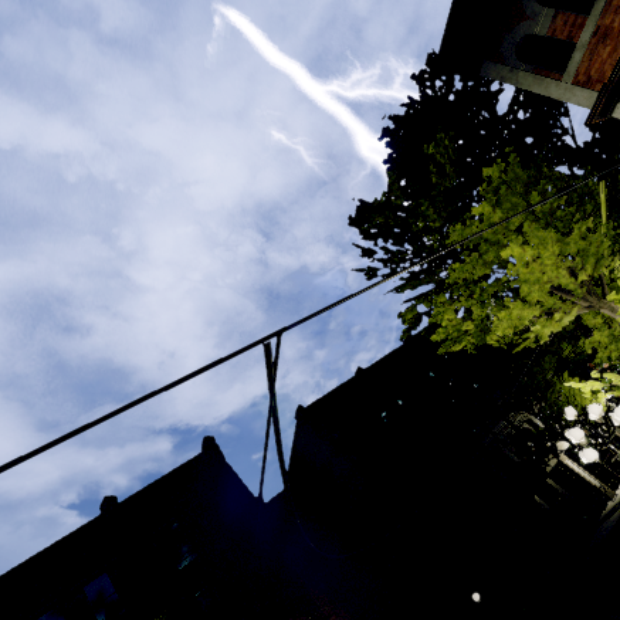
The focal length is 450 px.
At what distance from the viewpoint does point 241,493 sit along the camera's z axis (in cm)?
2195

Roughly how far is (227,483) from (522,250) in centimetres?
1838

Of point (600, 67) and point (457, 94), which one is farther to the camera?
point (457, 94)

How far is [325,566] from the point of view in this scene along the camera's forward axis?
20.0 meters

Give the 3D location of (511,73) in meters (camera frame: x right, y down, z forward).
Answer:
(4.13, -4.88, 9.06)

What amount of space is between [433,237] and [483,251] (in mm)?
1308

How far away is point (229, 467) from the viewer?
22855 millimetres

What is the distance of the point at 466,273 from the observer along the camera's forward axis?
31.7 feet

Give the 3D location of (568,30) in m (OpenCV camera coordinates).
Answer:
(4.82, -5.24, 8.22)

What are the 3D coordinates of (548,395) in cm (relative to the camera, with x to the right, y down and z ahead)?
(1139, 400, 2182)

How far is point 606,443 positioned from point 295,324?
788 centimetres

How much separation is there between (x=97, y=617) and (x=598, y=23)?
23.6m

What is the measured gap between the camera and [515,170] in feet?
30.3

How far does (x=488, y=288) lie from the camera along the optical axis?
980cm

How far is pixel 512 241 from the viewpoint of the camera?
28.2ft

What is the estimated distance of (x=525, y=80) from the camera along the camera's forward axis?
8923 mm

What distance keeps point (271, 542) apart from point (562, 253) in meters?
17.5

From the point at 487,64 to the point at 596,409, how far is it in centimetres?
719

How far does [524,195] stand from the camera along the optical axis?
8.70 meters
